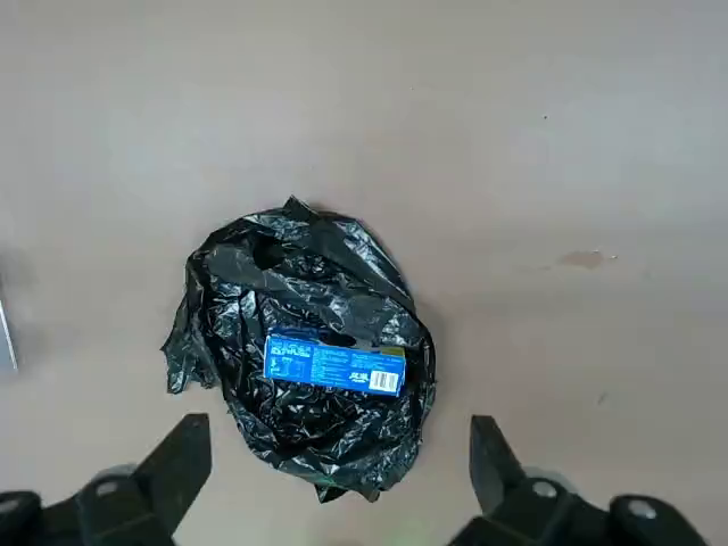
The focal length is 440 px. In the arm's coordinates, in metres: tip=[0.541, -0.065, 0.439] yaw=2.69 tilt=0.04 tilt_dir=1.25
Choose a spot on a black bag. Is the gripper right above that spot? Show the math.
Black bag: at (294, 266)
Where the gripper would land: (362, 271)
Error right in the image ~ -0.079 m
Error up in the image ~ 0.006 m
Image right, in the arm's axes = (cos(yaw), sin(yaw)) = (cos(2.69), sin(2.69)) = (-0.900, 0.436)
Image up, in the arm's axes = (-sin(yaw), cos(yaw)) = (-0.436, -0.900)
Move = error right * image right + error up * image up = -0.079 * (-0.900, 0.436) + 0.006 * (-0.436, -0.900) = (0.068, -0.040) m
Target = tip + move = (0.541, -0.065) + (0.068, -0.040) = (0.609, -0.105) m
Length of the move = sqrt(0.068**2 + (-0.040)**2) = 0.079 m
Lined up (within 0.02 m)? 0.079 >= 0.02, so no
